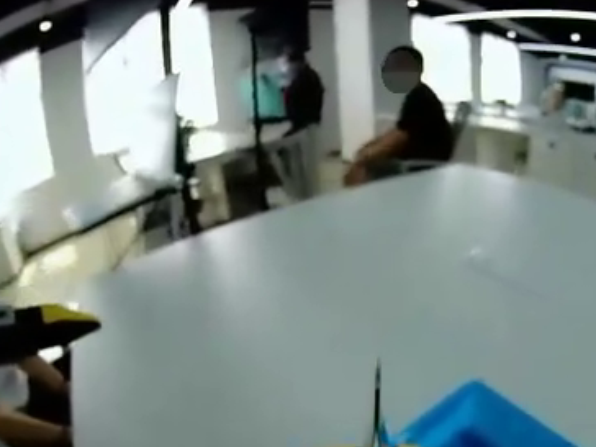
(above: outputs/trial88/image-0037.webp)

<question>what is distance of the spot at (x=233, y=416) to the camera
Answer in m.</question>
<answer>0.287 metres</answer>
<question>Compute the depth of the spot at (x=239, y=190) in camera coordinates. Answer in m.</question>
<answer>2.665 metres</answer>
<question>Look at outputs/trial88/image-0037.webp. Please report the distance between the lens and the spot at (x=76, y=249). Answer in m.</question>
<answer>3.147 metres</answer>
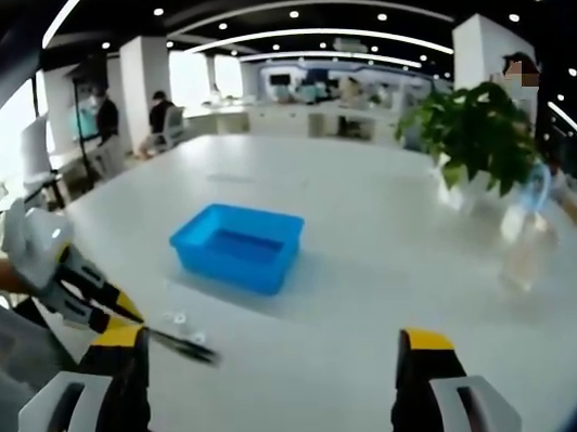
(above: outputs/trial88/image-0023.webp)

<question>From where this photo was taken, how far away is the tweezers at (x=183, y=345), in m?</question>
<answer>0.214 metres</answer>
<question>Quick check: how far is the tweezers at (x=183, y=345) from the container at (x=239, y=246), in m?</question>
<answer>0.189 metres</answer>
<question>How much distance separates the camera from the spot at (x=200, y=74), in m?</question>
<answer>4.280 metres</answer>
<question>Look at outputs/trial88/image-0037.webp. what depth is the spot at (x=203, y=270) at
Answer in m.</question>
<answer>0.580 metres</answer>
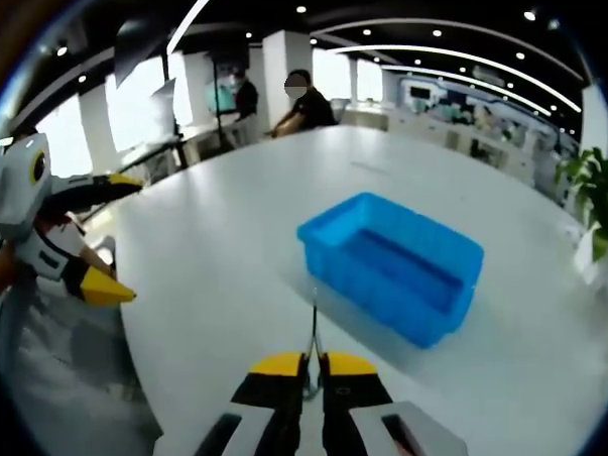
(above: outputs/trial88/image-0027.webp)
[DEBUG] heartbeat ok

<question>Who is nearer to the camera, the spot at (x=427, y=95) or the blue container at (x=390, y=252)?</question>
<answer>The blue container at (x=390, y=252)</answer>
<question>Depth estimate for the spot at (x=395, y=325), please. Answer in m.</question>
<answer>0.163 metres</answer>
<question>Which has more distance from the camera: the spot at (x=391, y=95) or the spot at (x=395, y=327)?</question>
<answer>The spot at (x=391, y=95)</answer>
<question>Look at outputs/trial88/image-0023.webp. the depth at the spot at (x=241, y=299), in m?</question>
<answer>0.282 metres</answer>
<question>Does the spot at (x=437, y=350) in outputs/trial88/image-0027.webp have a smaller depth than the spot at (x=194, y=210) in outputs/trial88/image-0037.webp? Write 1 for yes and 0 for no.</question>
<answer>1</answer>
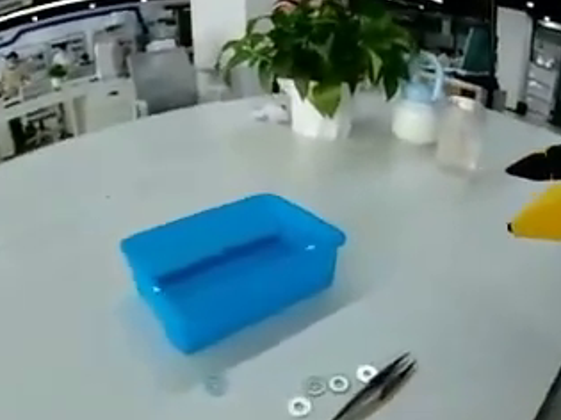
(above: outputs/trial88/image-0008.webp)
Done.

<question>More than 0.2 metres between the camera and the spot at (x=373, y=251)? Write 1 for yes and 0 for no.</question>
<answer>1</answer>
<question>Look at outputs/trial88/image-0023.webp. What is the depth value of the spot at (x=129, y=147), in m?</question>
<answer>3.421 metres</answer>
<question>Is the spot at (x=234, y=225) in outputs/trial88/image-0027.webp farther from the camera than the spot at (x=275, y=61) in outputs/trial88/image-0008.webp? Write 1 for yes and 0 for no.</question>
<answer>0</answer>
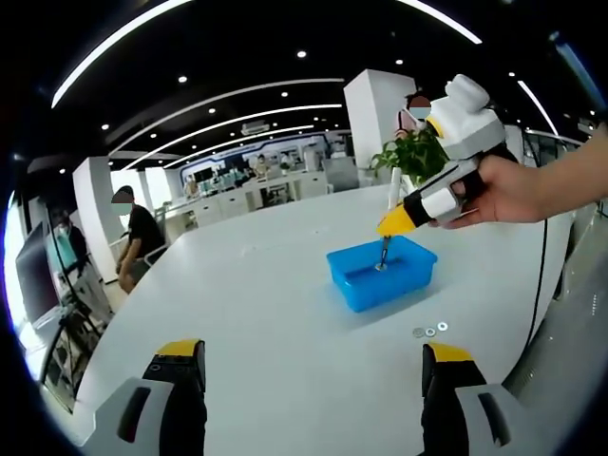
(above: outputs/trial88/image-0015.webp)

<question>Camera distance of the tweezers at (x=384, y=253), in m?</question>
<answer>0.240 metres</answer>
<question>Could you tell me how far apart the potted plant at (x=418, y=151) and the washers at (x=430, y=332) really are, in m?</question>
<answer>0.592 metres</answer>
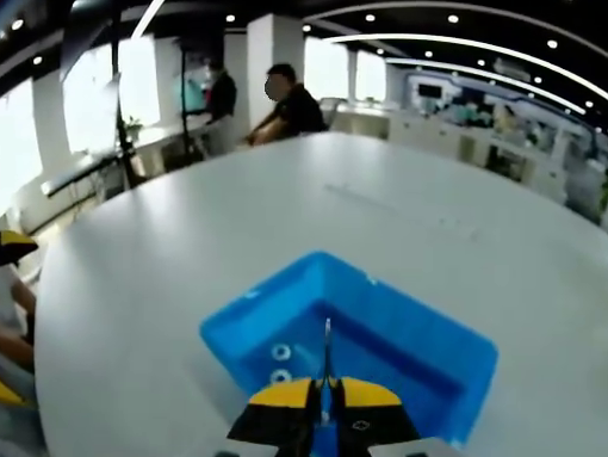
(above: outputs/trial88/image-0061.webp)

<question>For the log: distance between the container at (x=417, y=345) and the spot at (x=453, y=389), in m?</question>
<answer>0.050 metres</answer>
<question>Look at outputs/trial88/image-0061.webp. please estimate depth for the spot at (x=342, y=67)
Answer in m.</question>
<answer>4.510 metres</answer>
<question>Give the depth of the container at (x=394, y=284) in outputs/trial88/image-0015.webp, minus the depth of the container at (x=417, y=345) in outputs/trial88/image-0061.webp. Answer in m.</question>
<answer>0.125 metres</answer>
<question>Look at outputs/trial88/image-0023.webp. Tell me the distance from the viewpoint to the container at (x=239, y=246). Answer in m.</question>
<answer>0.370 metres</answer>
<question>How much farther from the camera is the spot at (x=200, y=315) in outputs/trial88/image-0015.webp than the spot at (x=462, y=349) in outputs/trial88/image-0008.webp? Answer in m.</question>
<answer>0.063 metres</answer>
